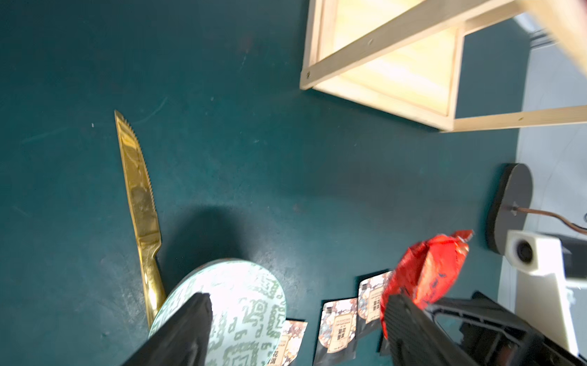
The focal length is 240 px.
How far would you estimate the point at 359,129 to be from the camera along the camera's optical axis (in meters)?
0.34

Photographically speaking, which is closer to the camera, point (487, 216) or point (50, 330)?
point (50, 330)

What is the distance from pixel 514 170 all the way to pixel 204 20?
2.294ft

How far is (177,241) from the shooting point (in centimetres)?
24.0

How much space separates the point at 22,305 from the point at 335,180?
0.31 meters

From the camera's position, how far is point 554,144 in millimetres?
557

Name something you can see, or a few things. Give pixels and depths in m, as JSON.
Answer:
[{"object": "packet", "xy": [430, 269], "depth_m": 0.174}]

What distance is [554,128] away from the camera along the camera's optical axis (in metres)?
0.56

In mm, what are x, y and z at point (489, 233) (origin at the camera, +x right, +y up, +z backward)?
(448, -109, -534)

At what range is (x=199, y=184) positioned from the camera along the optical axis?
244 millimetres

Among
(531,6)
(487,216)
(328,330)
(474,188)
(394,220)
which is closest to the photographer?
(531,6)

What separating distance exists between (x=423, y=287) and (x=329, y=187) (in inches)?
6.54

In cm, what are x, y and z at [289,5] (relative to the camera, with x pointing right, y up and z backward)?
(-0.5, 19.4, -26.9)

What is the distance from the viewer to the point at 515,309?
8.55 inches

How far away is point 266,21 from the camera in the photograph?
258mm

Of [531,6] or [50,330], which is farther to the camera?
[50,330]

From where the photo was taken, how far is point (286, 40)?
271 mm

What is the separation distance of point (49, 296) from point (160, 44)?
219 millimetres
